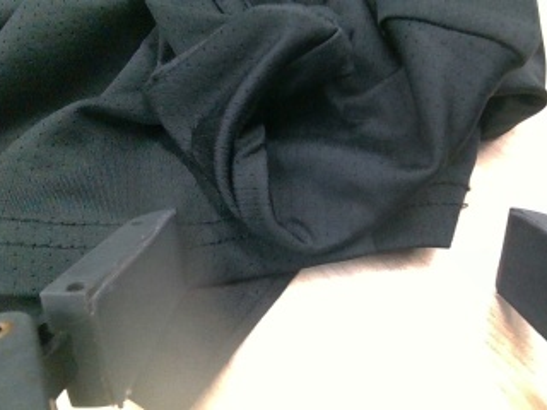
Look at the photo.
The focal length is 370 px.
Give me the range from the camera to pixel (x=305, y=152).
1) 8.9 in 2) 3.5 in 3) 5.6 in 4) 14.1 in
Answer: 2
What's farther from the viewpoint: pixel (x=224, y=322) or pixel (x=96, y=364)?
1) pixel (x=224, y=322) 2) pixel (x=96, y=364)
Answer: 1
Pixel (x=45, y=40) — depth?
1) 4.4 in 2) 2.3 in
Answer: 1
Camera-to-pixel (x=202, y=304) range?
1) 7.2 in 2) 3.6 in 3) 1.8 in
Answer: 2
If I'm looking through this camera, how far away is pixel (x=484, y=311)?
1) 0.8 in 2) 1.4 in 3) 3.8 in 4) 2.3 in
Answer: 3
